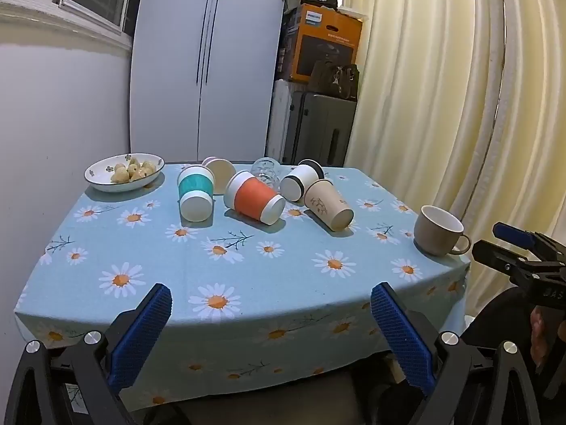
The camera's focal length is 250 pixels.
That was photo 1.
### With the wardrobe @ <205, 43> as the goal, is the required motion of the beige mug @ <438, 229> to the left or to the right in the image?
left

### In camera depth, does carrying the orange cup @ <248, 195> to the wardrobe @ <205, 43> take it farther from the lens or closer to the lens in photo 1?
farther

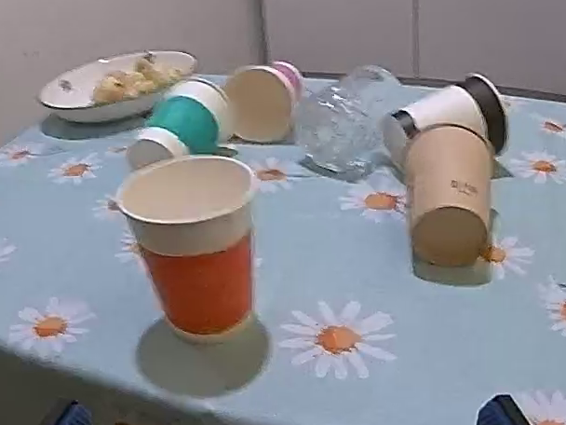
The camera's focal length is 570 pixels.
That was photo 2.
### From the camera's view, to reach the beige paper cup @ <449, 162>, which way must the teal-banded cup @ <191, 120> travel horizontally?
right

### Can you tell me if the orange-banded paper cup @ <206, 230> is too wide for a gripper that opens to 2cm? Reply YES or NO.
YES

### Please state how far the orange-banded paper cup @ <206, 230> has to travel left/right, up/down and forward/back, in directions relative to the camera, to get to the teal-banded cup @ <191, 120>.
4.1cm left / 10.6cm up / 20.4cm forward

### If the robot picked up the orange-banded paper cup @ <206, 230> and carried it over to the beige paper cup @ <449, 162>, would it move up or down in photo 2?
up

